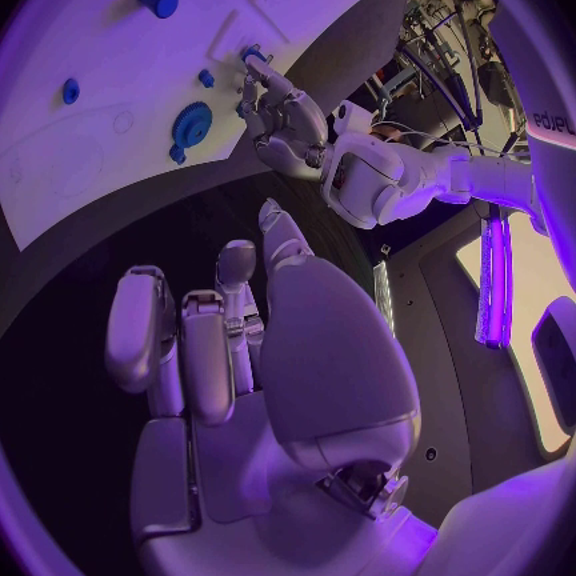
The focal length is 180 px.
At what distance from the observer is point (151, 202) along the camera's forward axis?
10.02 inches

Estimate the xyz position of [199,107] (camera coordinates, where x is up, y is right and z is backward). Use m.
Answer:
(0.184, -0.111, -0.166)

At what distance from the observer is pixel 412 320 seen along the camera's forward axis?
1.582 metres

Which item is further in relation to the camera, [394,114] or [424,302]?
[424,302]

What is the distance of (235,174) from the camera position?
45.9cm

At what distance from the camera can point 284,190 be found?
137.6 cm

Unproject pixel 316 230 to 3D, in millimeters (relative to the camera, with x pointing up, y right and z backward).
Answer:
(437, 272, -1648)

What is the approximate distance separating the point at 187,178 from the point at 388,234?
2899 mm

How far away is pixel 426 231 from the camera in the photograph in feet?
7.866

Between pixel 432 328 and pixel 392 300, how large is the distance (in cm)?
64.6

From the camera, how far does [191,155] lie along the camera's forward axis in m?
0.246

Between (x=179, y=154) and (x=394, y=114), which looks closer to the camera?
(x=179, y=154)

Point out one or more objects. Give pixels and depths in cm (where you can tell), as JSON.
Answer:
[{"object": "board", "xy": [100, 164]}, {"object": "gear", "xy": [188, 124], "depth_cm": 17.3}]

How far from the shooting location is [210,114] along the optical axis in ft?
0.615

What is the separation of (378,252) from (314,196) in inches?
55.65

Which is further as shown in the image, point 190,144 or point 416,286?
point 416,286

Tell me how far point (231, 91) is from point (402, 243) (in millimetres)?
3029

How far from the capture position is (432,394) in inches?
39.45
